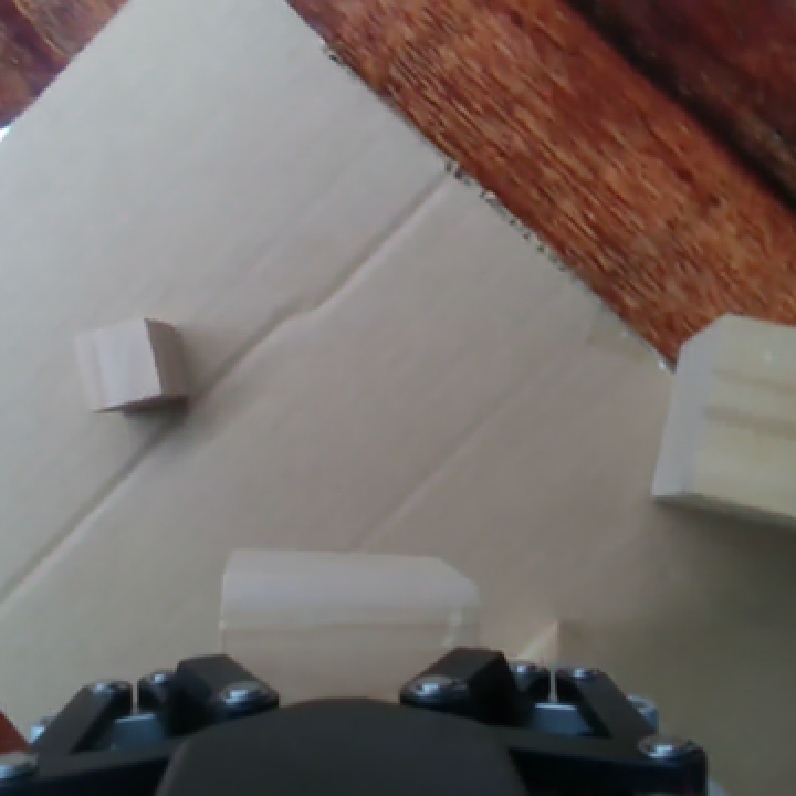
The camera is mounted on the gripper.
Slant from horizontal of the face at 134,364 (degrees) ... 0
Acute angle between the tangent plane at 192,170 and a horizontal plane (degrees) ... 1
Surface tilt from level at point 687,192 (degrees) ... 0
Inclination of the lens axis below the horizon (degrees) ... 82
